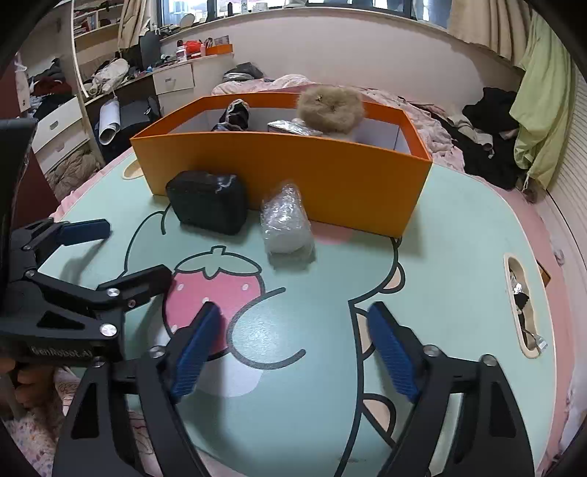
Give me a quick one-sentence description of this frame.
A black gripper with dark padded jaws is over a pale green table with printed drawings, facing an orange divided box with small items in and in front of it.
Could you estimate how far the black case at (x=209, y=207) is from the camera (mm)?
Approximately 151 mm
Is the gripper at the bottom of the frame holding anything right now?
nothing, jaws are open and empty
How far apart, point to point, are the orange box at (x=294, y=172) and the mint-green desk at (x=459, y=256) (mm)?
Approximately 150 mm
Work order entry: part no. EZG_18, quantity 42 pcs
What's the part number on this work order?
The part number is EZG_18.
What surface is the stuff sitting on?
It's on a pale green tabletop printed with cartoon-style line drawings.
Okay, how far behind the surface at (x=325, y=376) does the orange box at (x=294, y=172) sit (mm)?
Approximately 39 mm
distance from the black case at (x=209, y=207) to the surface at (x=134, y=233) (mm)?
Approximately 87 mm
